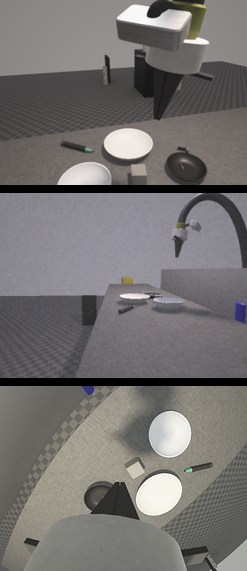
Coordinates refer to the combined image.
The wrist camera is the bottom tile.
Prompt: How far forward of the tool tip is the marker at 199,467, along the tool axis in mm?
Response: 284

Prompt: Quick check: fingertips to the block at 134,468, along the approach axis, how far in mm?
Response: 216

Prompt: How far past the fingertips, in the pointing direction, is the bowl at 95,495 in mm?
Response: 232

Prompt: Which way to the block at 134,468 from the tool tip, left or right?
Response: right

Prompt: Which way should the end effector shift to line up with the bowl at 95,495, left or right?
Response: left

Prompt: need the TCP aimed at the bowl at 95,495, camera frame up or down?
Response: down

Prompt: Does the marker at 199,467 appear on the left or right relative to the tool tip?
Response: right

